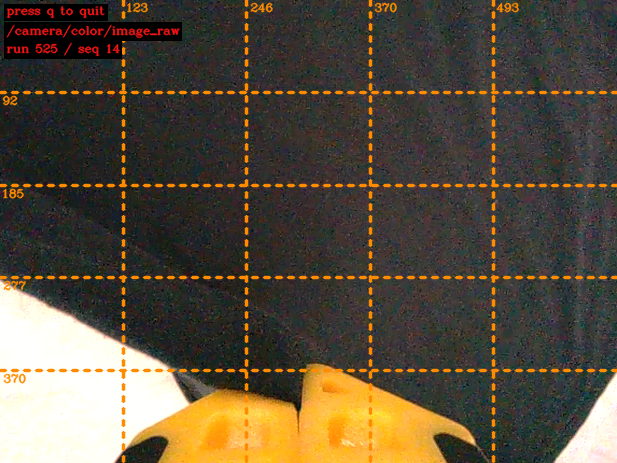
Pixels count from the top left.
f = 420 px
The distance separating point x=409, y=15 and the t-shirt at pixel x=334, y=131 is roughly 0.09 meters.
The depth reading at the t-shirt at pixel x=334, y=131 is 0.27 meters.
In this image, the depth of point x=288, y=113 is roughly 0.25 meters.
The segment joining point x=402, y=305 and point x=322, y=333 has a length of 0.07 meters.
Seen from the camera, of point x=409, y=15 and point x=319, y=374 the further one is point x=409, y=15.
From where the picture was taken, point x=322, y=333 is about 0.30 meters away.
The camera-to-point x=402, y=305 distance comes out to 0.32 meters.
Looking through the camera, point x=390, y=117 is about 0.28 meters away.
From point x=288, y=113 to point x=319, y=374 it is 0.20 meters.
